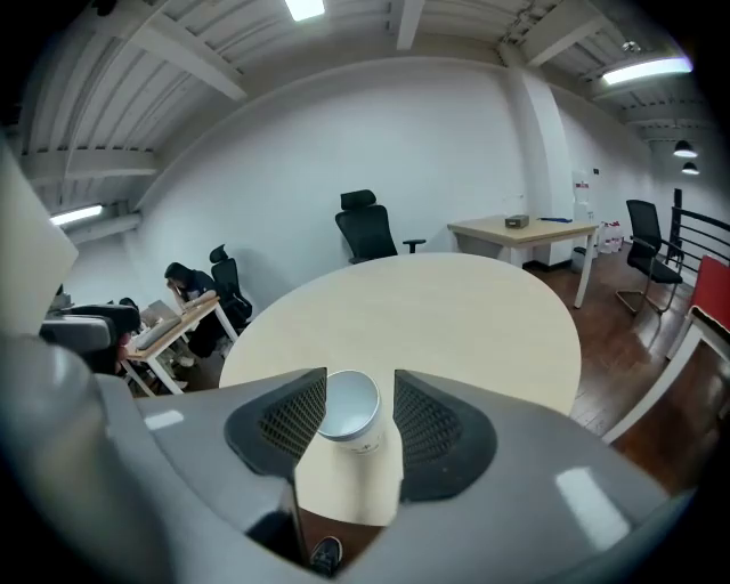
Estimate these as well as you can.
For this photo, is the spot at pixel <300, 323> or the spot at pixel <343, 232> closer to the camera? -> The spot at pixel <300, 323>
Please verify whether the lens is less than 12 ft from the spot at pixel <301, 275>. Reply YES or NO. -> YES
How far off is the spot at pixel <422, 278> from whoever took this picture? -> Roughly 1.8 ft
